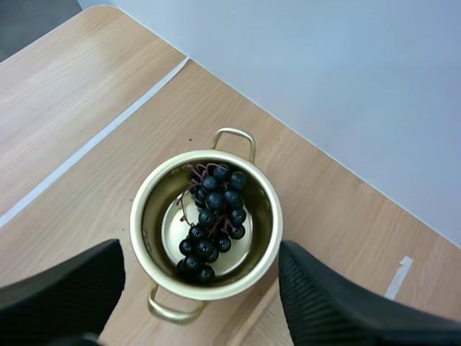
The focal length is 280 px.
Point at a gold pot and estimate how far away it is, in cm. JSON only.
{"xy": [157, 230], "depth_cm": 35.0}
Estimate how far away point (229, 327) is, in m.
0.331
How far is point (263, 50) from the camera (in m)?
0.352
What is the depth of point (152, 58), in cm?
47.6
